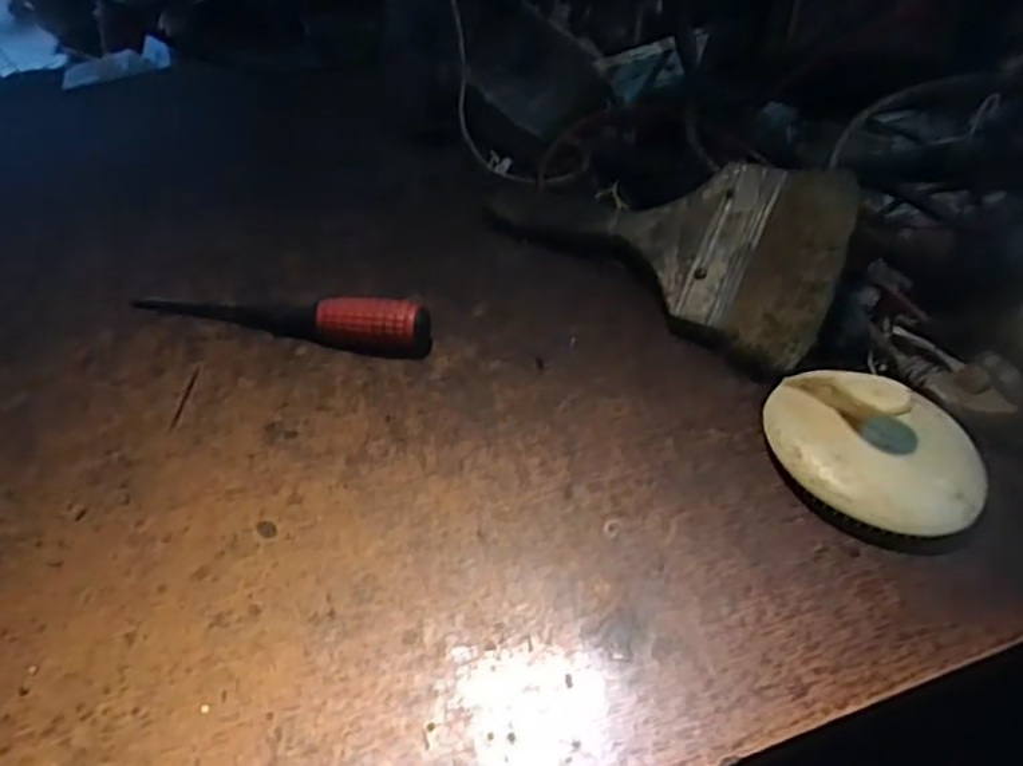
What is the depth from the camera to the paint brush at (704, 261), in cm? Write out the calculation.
Edge pixels: (499, 189), (803, 359)
True size across the view ≈ 18.5 cm
Size in the image = sqrt((803 - 499)^2 + (359 - 189)^2) = 348 px
Focal length ≈ 820 px
Depth = focal length * true size / size in the image = 820 * 18.5 / 348 = 43.6 cm
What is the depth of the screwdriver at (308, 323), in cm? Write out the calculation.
Edge pixels: (132, 306), (429, 331)
True size across the view ≈ 15.7 cm
Size in the image = sqrt((429 - 132)^2 + (331 - 306)^2) = 298 px
Depth = focal length * true size / size in the image = 820 * 15.7 / 298 = 43.2 cm
